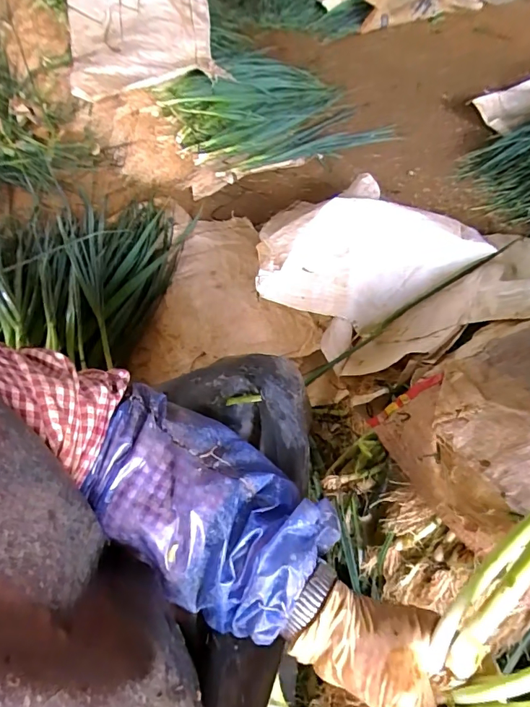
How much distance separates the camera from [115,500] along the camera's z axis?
30.0cm

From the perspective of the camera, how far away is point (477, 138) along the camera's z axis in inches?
53.16

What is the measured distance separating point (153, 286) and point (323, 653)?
0.887m

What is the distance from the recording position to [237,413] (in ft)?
1.281

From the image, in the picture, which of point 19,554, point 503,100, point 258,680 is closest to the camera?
point 19,554

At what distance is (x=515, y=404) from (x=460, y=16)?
2197 millimetres

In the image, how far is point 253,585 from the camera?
0.279 metres

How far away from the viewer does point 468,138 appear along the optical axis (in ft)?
4.506

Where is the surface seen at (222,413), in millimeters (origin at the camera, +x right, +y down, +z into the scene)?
(-39, 55, 393)

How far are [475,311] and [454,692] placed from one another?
64.7 centimetres

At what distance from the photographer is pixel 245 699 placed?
0.303 metres

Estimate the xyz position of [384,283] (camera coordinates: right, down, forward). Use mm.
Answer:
(240, -140, 856)

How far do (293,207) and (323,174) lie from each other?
231 millimetres

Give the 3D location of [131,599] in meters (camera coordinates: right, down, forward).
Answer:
(-0.082, 0.150, 0.260)

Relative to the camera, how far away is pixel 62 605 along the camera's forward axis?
0.216 metres

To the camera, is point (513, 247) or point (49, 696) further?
point (513, 247)

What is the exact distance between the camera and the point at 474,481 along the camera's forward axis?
1.676 feet

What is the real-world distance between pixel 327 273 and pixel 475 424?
429 millimetres

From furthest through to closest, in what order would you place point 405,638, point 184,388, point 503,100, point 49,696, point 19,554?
point 503,100
point 184,388
point 405,638
point 19,554
point 49,696

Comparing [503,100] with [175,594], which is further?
[503,100]

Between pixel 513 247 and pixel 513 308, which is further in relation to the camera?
pixel 513 247

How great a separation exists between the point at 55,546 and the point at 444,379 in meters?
0.543

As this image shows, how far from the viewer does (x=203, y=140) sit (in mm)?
1400
